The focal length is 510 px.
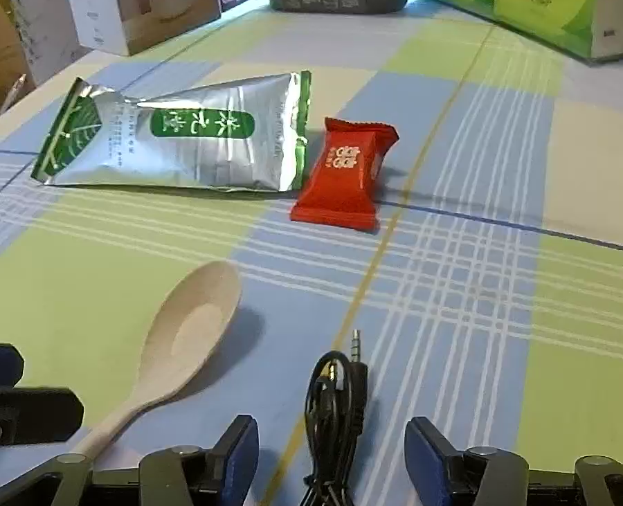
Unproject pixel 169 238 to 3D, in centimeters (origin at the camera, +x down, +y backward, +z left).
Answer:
(-0.8, -26.7, 7.4)

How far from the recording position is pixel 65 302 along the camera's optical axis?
237mm

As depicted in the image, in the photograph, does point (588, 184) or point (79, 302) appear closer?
point (79, 302)

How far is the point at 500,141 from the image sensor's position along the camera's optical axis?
1.029 feet

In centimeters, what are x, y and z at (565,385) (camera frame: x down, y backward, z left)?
(4.9, -17.8, -9.8)

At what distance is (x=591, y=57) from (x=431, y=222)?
11.59 inches

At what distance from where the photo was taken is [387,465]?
16.1 centimetres

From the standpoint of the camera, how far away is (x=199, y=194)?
29.7 centimetres

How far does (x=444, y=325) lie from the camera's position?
0.207m

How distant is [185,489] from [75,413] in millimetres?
98

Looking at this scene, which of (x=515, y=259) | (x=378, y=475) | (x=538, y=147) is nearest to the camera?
(x=378, y=475)

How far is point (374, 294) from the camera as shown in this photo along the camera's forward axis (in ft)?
0.735

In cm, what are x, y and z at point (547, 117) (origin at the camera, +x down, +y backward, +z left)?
(-10.0, -33.6, -16.7)

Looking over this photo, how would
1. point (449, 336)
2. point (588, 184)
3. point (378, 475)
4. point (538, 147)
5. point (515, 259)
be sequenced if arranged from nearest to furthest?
1. point (378, 475)
2. point (449, 336)
3. point (515, 259)
4. point (588, 184)
5. point (538, 147)

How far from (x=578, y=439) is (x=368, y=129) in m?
0.188

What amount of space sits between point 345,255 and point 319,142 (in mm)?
107

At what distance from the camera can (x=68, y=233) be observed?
0.283 meters

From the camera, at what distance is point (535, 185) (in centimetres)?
27.5

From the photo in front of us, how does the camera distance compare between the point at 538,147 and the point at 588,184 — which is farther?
the point at 538,147

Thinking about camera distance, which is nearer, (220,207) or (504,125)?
(220,207)

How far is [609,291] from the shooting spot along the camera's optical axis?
211 mm

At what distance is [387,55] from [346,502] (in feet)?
1.291

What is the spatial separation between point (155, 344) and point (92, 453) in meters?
0.054
